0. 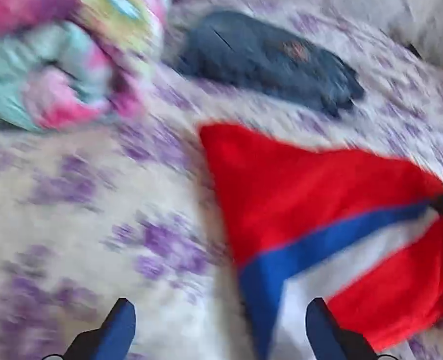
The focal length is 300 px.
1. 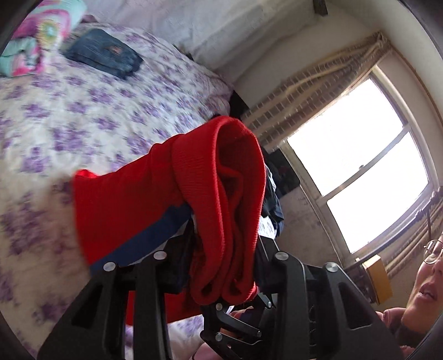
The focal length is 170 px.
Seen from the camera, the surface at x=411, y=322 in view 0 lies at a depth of 5.8 inches.
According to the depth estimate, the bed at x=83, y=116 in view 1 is 8.7 inches from the camera.
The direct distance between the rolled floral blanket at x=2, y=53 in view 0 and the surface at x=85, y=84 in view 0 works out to 3.1 inches.
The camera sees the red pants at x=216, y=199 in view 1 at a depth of 3.2 inches.
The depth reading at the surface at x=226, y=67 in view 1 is 34.7 inches.
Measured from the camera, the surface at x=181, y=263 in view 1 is 2.8 inches away.
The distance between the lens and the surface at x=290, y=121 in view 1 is 35.3 inches.
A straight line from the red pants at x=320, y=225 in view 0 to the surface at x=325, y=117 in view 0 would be 10.1 inches long.
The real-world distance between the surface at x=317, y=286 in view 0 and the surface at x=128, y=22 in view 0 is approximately 8.6 inches.
